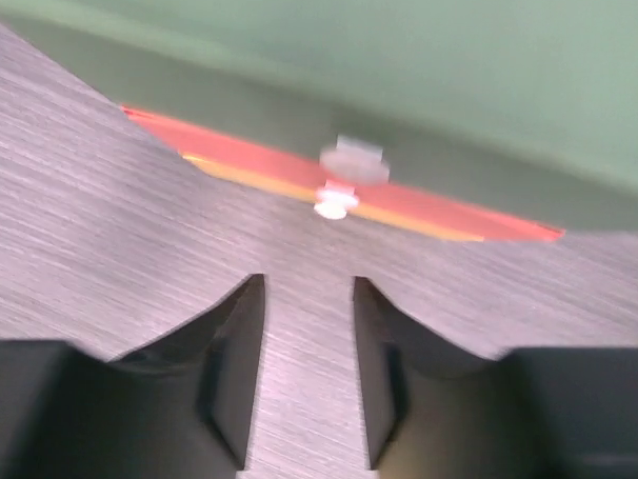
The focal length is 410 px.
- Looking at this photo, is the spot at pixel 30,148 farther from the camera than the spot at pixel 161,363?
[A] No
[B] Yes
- B
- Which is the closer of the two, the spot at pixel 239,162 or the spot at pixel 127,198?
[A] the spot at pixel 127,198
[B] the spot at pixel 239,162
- B
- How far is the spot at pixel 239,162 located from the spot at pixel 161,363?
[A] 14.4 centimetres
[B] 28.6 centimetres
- A
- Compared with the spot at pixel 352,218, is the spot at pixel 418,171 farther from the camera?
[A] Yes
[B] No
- B
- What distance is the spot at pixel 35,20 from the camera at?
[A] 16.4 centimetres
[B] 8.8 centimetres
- B
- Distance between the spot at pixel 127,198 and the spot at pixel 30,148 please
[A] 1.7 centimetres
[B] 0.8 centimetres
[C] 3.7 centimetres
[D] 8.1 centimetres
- D
